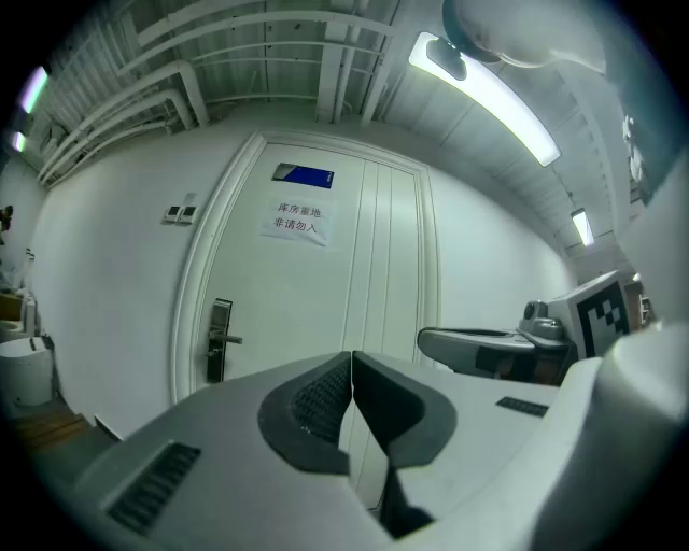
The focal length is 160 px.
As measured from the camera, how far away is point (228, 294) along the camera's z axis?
1.775 feet

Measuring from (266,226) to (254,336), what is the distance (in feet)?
1.44

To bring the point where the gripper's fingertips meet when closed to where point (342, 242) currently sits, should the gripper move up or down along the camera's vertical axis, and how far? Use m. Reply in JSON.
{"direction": "up", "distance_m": 0.182}

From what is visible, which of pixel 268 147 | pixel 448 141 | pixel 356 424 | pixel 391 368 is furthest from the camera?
pixel 448 141

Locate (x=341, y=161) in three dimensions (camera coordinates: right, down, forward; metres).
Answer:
(-0.027, -0.603, 0.778)

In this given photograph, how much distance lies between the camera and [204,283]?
0.52m

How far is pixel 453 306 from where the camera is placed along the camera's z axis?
2.246 ft

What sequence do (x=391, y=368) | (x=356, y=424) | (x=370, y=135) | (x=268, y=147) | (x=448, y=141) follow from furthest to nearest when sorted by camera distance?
(x=448, y=141), (x=370, y=135), (x=268, y=147), (x=356, y=424), (x=391, y=368)

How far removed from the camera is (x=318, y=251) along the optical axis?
64.6 centimetres

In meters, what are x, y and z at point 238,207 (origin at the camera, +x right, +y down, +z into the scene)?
(-0.486, -0.297, 0.622)

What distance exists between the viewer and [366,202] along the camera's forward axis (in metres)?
0.74

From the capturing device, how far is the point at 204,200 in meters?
0.59

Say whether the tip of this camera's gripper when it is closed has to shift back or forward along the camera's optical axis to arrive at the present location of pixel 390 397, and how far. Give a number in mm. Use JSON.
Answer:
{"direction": "back", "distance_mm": 41}

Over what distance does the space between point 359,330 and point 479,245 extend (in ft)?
2.88

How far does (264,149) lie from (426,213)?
965 mm

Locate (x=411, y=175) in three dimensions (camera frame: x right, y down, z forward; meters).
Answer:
(0.391, -0.588, 0.857)

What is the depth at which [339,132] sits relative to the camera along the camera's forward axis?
83.2cm

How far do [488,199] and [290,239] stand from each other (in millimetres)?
1471

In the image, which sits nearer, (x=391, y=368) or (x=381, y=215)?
(x=391, y=368)

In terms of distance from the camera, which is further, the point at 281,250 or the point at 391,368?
the point at 281,250

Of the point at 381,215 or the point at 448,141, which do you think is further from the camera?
the point at 448,141

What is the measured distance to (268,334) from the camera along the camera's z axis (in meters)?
0.54

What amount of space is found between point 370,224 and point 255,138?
2.747 feet

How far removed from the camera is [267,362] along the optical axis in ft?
1.69

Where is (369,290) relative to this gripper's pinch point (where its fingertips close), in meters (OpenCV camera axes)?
(0.085, 0.015, 0.541)

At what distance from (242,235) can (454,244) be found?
3.368 feet

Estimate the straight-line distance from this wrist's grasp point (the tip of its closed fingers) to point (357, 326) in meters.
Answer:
0.52
